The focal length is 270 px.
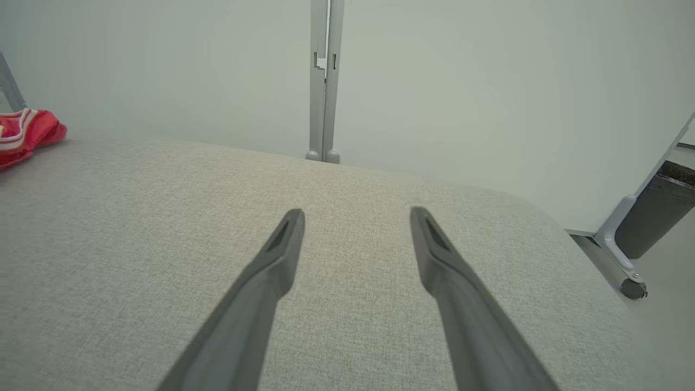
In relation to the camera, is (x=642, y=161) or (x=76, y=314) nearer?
(x=76, y=314)

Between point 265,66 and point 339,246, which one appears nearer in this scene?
point 339,246

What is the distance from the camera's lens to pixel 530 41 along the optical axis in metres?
0.587

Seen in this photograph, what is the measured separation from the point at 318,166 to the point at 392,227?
0.603ft

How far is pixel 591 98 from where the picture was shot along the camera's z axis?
63.1cm

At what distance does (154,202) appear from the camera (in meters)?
0.299

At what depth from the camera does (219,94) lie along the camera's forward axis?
71.6 centimetres

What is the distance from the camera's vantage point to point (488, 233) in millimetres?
332

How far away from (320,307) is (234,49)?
676 mm

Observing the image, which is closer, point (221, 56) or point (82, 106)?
point (221, 56)

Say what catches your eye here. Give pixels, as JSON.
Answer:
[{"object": "garment", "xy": [27, 133]}]

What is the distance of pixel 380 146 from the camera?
75.6cm

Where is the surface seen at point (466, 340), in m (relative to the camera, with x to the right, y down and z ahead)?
(0.027, 0.034, 0.061)

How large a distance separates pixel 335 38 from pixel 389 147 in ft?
1.002

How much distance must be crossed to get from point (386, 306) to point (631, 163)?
89.7 cm

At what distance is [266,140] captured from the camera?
0.772m

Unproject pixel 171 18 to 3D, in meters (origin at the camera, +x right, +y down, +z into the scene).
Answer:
(-0.427, -0.425, 0.630)

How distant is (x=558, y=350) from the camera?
0.213 m
